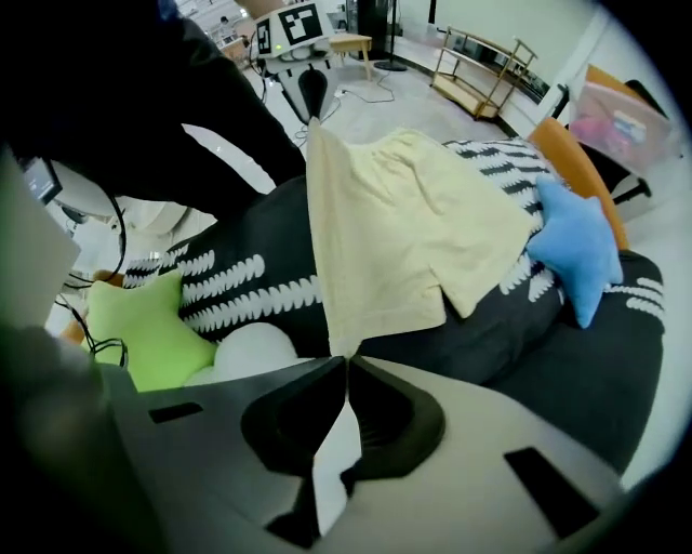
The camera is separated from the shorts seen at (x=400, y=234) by 250 millimetres.
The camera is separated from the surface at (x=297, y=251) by 284 millimetres.
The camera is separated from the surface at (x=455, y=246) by 254 millimetres.
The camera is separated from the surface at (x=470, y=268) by 247 millimetres.
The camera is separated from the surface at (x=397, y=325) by 239 millimetres.
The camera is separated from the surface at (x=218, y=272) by 295 millimetres.
